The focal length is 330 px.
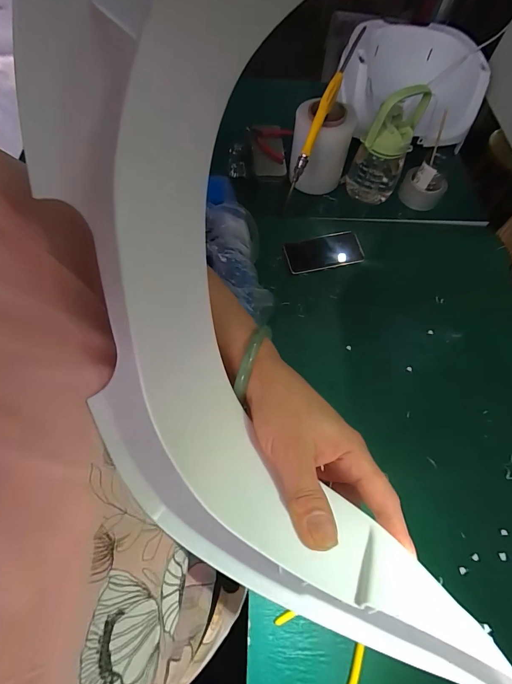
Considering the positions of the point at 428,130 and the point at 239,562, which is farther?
the point at 428,130

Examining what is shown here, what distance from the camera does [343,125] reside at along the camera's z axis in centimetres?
64.5

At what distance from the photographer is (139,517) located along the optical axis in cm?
20.8

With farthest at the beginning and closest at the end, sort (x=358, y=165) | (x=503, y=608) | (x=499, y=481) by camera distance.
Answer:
(x=358, y=165), (x=499, y=481), (x=503, y=608)

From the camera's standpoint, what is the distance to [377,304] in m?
0.653

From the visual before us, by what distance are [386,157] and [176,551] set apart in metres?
0.739

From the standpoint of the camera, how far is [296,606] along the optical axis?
198 mm

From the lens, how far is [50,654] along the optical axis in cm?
14.7

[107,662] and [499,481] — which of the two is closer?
[107,662]

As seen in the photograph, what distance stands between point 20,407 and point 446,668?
245mm

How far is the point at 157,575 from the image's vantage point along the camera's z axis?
201 mm

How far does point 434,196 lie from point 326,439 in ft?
2.332

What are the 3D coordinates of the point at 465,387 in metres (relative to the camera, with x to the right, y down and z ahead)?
(0.363, 0.077, 0.579)

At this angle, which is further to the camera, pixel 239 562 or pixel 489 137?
pixel 489 137

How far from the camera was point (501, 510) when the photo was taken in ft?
1.644

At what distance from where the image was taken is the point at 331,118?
658mm

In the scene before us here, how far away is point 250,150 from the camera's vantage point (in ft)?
2.670

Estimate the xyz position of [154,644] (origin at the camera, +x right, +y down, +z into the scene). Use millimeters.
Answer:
(-56, 168, 186)

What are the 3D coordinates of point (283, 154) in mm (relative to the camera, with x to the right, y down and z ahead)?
(66, -452, 801)

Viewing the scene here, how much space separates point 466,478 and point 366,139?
2.066 ft

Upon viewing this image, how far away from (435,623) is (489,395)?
0.515 metres

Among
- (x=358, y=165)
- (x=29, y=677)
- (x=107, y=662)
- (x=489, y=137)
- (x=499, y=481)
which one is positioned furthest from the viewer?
(x=489, y=137)

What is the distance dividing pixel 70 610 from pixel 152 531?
5.9 cm
